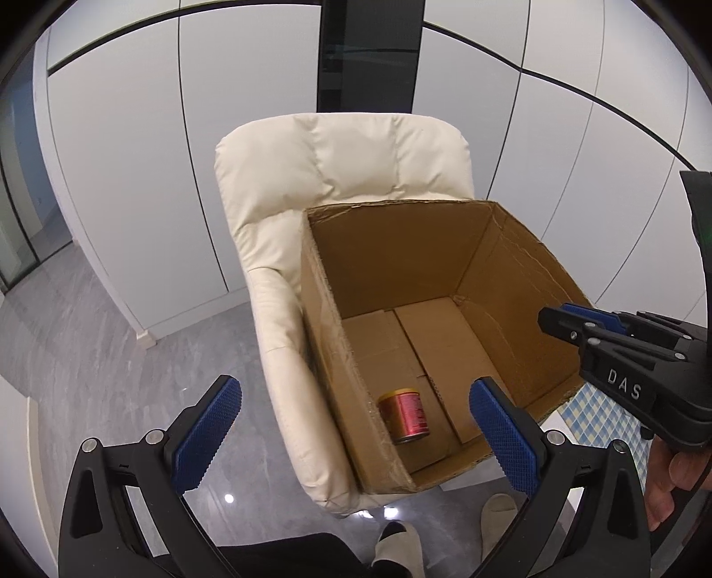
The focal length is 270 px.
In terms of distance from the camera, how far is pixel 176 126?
1.537 ft

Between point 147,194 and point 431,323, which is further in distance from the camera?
point 147,194

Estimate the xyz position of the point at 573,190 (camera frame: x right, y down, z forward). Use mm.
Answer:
(1084, -544, 937)

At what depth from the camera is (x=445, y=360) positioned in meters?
0.416

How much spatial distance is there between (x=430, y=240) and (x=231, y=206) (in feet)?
0.984

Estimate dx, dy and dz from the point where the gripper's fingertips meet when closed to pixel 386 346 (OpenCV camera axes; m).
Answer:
(0.053, 0.037, 0.292)

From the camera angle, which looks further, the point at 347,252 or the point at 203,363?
the point at 203,363

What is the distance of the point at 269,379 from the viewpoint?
0.271 meters

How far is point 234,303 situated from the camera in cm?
99.2

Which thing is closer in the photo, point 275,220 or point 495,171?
point 275,220

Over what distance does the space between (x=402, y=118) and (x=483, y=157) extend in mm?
1007

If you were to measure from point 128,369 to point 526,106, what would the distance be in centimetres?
217.8

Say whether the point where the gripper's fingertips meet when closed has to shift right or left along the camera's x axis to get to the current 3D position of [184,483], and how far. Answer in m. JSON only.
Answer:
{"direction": "left", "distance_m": 0.049}

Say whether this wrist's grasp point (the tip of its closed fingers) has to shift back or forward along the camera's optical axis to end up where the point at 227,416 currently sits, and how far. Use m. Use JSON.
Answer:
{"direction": "back", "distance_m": 0.040}

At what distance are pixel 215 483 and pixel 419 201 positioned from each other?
0.841 meters

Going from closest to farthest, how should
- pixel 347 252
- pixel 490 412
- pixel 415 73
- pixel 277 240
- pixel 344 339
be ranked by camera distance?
pixel 490 412, pixel 344 339, pixel 347 252, pixel 277 240, pixel 415 73

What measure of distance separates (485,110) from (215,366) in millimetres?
1567

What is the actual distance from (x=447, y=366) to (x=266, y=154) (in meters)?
0.439

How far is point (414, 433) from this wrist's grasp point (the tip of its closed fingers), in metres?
0.203

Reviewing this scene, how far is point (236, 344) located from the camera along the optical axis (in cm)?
89.9

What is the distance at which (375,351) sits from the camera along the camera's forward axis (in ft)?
1.362

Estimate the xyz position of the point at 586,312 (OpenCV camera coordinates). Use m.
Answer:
(0.163, 0.008, 0.139)

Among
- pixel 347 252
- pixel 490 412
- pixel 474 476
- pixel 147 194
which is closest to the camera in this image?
pixel 490 412

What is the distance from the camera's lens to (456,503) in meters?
0.572

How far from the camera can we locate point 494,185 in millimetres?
1362

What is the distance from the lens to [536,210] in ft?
3.892

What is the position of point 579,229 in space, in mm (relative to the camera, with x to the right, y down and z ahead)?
(1137, -360, 988)
